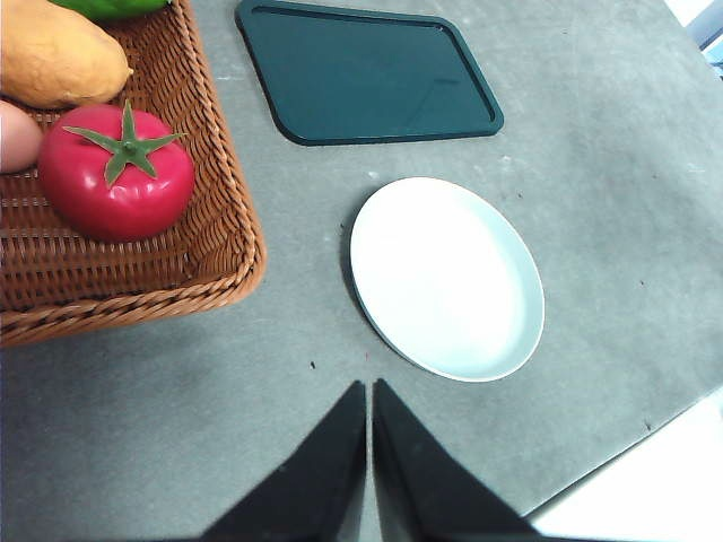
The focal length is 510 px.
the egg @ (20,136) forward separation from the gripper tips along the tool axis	206 millimeters
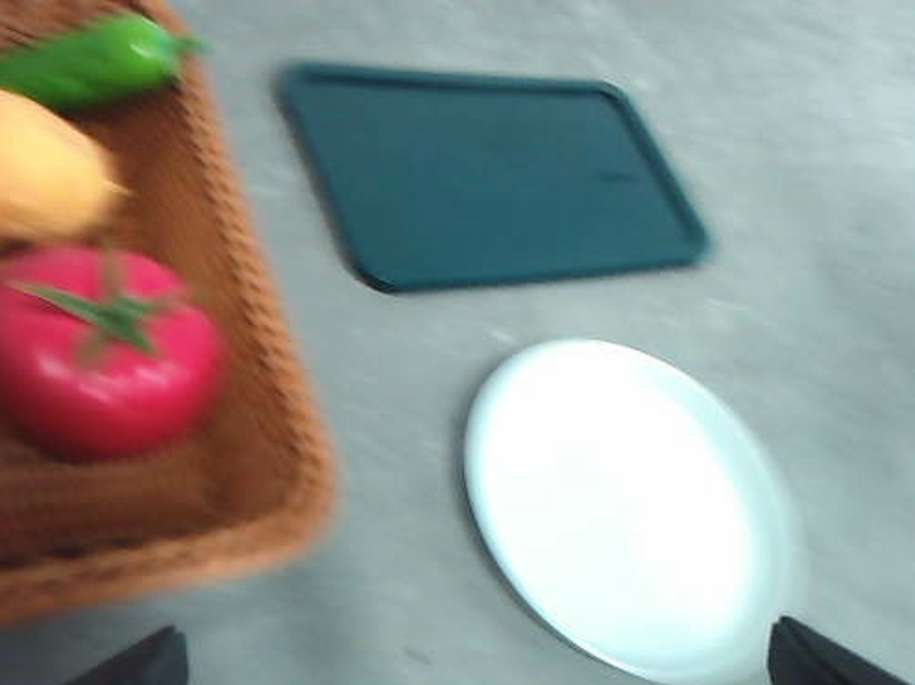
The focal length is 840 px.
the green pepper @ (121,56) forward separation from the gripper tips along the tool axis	295 millimeters
